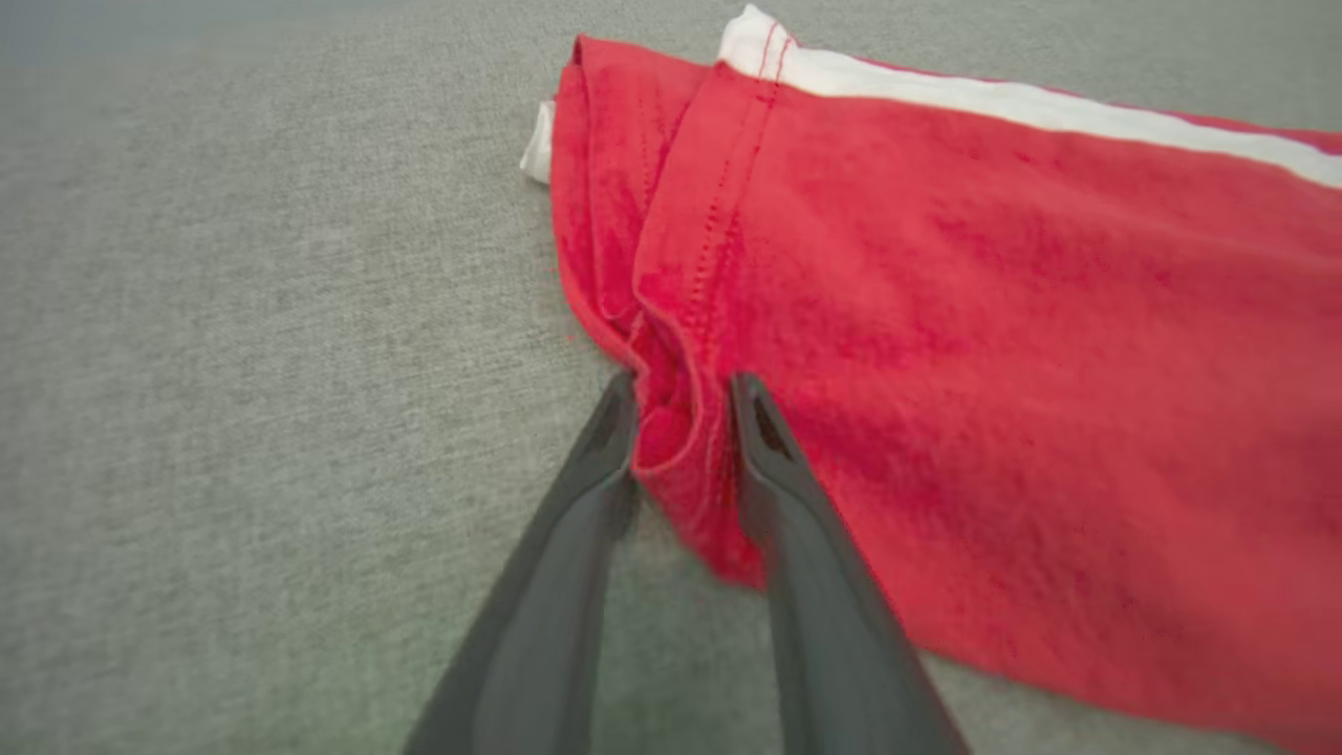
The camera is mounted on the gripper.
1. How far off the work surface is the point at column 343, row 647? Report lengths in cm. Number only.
0.0
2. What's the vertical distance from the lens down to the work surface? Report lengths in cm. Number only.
9.4
